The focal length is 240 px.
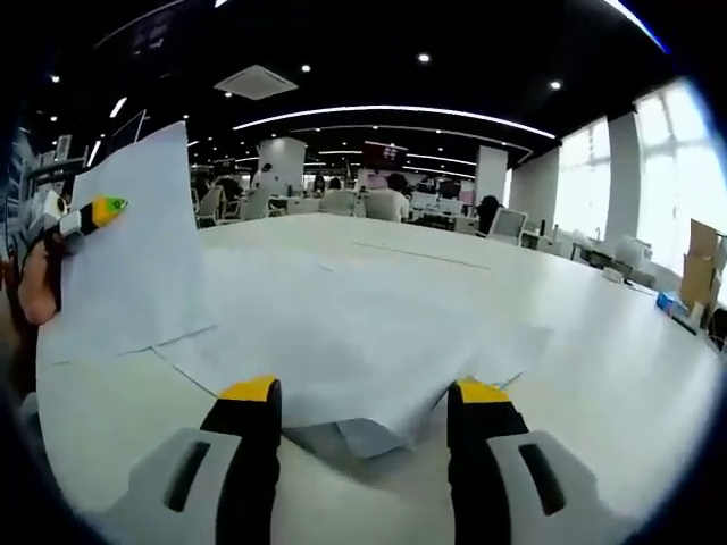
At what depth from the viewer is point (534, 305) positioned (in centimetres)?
27.2

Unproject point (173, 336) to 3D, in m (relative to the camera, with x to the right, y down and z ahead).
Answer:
(-0.150, 0.048, 0.140)

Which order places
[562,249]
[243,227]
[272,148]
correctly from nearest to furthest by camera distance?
1. [243,227]
2. [562,249]
3. [272,148]

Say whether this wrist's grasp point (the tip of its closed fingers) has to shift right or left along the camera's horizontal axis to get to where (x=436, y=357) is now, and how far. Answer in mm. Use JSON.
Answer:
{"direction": "right", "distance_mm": 42}

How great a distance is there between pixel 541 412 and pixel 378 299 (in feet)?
0.633

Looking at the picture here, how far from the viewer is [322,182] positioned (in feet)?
15.701

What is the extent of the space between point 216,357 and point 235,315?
6.1 centimetres

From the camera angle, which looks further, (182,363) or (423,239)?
(423,239)

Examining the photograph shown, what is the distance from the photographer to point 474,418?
7.3cm

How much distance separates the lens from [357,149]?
4990 millimetres

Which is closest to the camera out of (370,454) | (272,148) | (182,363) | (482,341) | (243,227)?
(370,454)

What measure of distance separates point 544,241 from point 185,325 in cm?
347.1

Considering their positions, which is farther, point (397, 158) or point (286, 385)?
point (397, 158)

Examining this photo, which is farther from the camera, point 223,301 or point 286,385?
point 223,301

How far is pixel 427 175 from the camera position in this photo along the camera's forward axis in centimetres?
536.9

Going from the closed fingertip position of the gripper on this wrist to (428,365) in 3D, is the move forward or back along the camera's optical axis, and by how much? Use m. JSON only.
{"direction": "forward", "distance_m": 0.026}

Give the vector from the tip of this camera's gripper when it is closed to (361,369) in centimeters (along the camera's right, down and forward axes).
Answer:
(-1.3, 0.5, 1.9)

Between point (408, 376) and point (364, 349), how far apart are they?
0.040 meters

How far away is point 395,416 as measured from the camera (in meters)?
0.109

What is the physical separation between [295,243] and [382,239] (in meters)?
0.228

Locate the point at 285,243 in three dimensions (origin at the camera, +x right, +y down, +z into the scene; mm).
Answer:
(-161, -68, 473)

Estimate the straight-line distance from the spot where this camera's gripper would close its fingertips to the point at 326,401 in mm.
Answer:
36

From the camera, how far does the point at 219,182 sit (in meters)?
3.727

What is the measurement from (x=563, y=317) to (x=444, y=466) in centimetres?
29.0

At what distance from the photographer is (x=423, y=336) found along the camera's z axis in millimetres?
189

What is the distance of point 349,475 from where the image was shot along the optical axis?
0.256ft

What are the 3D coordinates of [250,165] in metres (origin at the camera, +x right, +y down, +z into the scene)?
(-2.851, -2.795, 5.064)
